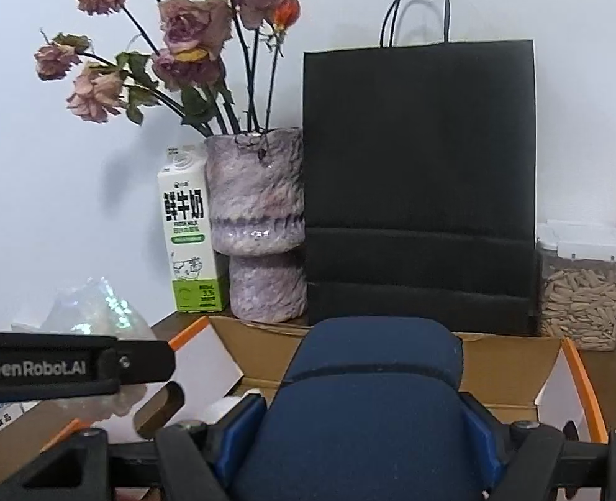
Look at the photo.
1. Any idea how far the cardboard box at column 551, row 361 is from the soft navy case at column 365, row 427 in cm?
~30 cm
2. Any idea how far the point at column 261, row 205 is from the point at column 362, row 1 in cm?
~30 cm
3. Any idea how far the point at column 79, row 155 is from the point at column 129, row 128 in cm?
~16 cm
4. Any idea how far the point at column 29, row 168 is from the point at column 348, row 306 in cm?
~83 cm
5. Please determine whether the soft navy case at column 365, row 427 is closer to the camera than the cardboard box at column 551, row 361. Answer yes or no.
yes
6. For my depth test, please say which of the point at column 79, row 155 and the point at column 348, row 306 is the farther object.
the point at column 79, row 155
